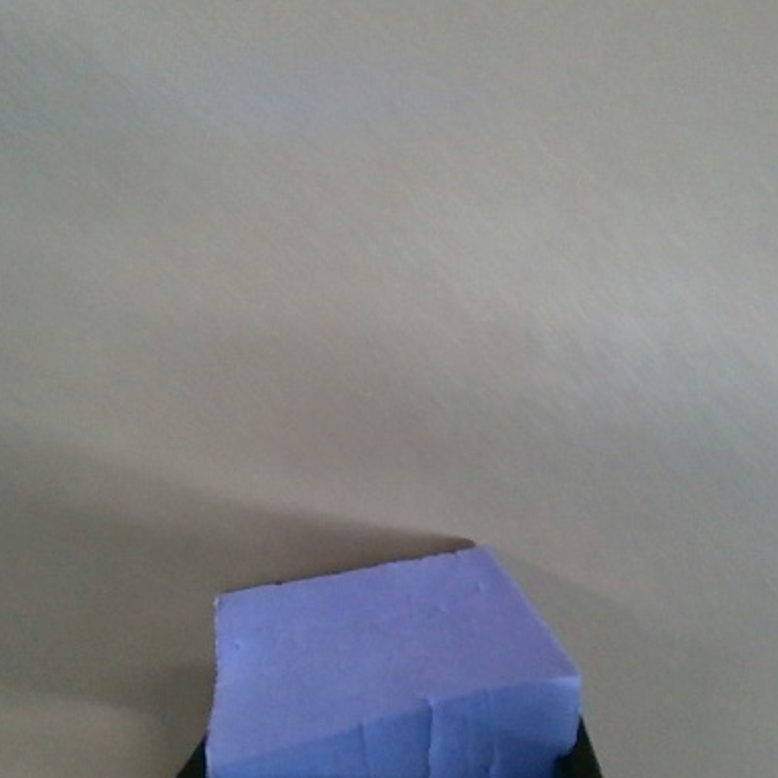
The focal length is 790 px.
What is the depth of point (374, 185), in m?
0.156
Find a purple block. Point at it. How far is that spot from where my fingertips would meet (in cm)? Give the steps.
Where the fingertips would meet: pixel (401, 771), depth ≈ 16.4 cm
Purple block: pixel (397, 714), depth ≈ 12.6 cm
Ahead = object depth - fingertip depth = 12.6 - 16.4 = -3.8 cm
Right of the fingertips ≈ 0.2 cm
Down from the fingertips ≈ -2.4 cm
Distance = √(ahead² + right² + down²) = √((-3.8)² + 0.2² + (-2.4)²) = 4.5 cm
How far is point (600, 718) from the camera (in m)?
0.207
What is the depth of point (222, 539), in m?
0.169
